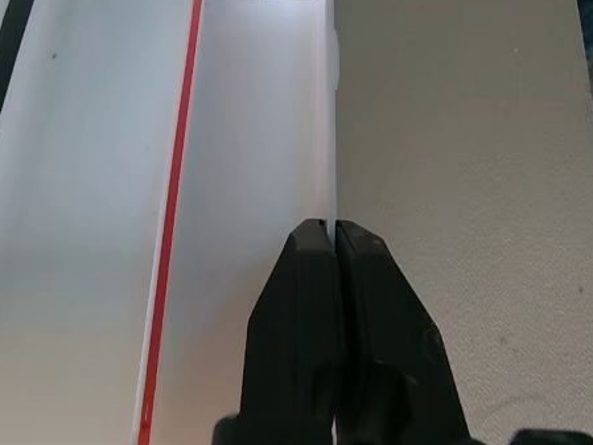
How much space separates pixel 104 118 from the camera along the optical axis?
0.179m

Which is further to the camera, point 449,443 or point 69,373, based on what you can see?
point 69,373

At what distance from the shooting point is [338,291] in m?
0.120

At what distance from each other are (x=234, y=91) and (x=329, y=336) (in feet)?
0.367

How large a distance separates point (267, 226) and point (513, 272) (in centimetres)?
7.5

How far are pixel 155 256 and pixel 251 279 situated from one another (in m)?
0.031

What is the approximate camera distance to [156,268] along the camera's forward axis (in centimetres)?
15.7

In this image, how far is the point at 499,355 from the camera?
0.120 metres

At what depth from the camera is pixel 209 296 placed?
0.155 meters

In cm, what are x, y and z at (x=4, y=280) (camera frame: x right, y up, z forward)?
(-8.8, -1.8, 15.3)

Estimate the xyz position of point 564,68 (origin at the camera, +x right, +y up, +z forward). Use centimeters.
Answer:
(7.9, 4.6, 15.3)

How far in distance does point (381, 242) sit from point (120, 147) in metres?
0.095

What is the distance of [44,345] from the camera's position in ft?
0.478

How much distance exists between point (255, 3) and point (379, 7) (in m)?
0.060

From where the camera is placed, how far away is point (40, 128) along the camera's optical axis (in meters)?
0.174

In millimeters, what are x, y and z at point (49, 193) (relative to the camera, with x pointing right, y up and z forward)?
(-80, 9, 165)

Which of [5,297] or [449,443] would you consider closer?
[449,443]

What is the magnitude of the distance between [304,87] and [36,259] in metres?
0.107

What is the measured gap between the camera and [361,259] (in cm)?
12.8

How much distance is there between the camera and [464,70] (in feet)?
0.508

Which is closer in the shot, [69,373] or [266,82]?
[69,373]

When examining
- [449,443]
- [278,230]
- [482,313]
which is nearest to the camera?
[449,443]

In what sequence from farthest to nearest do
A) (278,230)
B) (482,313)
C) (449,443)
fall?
(278,230), (482,313), (449,443)
